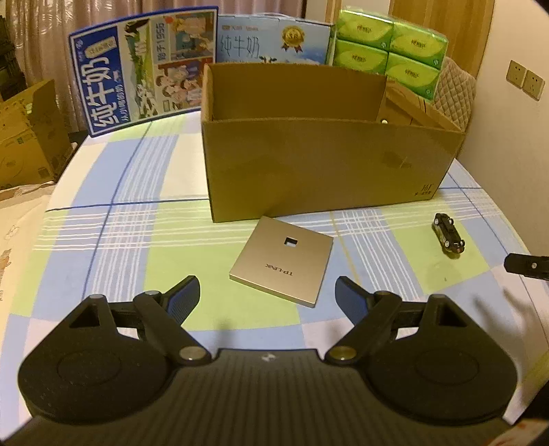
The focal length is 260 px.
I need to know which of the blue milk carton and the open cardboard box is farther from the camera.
blue milk carton

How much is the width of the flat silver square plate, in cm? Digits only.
8.6

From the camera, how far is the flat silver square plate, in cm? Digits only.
24.9

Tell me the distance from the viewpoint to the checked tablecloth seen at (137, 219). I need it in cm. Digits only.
28.8

